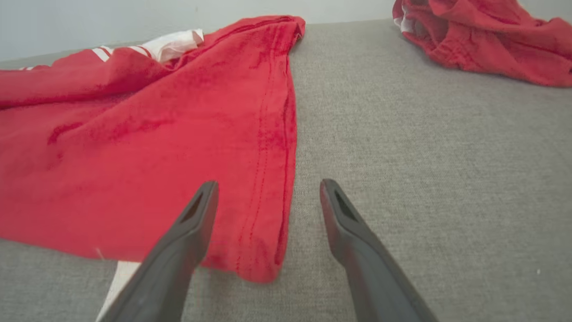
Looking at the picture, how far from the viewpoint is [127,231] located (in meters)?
0.126

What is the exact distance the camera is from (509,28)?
0.202 m

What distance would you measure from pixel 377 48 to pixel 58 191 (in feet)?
0.960

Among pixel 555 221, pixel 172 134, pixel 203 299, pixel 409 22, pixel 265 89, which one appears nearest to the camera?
pixel 203 299

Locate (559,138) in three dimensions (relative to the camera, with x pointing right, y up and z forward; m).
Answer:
(0.182, 0.015, 0.169)

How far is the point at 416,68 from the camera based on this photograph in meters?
0.234

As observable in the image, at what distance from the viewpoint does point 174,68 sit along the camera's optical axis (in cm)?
20.9

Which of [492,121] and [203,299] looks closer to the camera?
[203,299]

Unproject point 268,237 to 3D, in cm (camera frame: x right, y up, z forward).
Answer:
(-0.8, -3.6, 12.0)

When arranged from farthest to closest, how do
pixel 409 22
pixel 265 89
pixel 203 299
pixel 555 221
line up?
pixel 409 22 > pixel 265 89 > pixel 555 221 > pixel 203 299

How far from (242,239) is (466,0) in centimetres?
24.0

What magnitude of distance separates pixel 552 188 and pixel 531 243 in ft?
0.149

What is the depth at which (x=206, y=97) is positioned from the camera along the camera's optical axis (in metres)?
0.199

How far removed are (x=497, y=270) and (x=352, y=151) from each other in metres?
0.092

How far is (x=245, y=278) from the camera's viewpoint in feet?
0.363

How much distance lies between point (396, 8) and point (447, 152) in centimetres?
22.5

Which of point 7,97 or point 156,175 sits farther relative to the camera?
point 7,97

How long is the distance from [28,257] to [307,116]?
0.182 meters

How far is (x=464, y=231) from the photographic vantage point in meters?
0.125

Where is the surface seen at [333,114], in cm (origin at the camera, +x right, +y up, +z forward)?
(3.4, 3.3, 18.8)

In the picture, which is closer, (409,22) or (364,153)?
(364,153)

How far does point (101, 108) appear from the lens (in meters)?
0.181

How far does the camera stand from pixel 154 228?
12.6cm
